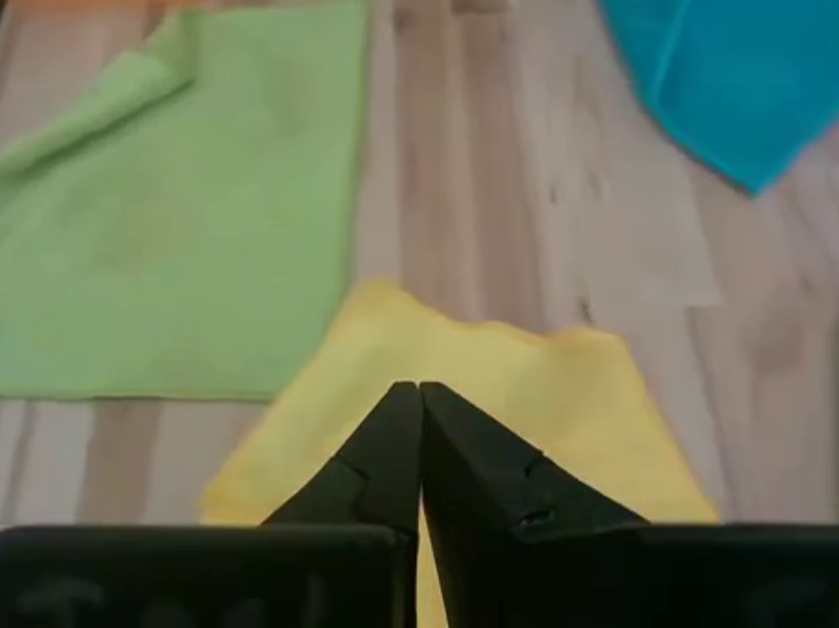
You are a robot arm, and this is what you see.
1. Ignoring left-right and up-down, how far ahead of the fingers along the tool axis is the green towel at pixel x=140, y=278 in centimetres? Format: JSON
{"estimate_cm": 25.4}
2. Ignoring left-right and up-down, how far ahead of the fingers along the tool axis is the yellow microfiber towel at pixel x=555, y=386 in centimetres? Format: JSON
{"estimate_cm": 17.8}
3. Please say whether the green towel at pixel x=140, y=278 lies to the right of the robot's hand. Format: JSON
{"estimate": false}
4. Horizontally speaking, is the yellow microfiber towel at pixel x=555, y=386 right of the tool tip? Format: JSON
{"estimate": true}
